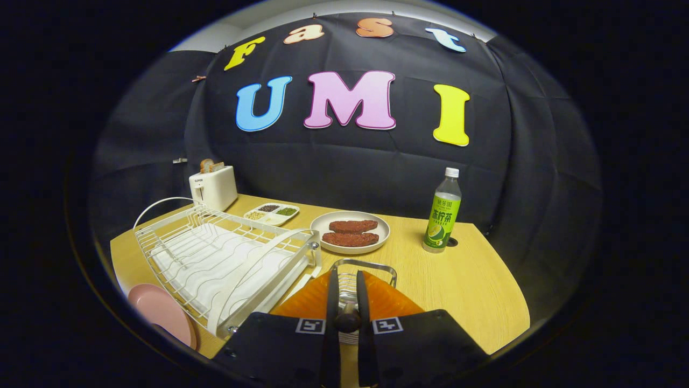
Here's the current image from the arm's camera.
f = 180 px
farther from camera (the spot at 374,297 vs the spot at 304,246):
The spot at 304,246.
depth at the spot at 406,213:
26.0 inches.
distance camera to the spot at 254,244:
13.2 inches.
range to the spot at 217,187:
18.3 inches.
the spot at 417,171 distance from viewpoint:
23.9 inches.
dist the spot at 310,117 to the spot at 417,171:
18.5 inches.
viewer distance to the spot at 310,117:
23.4 inches.
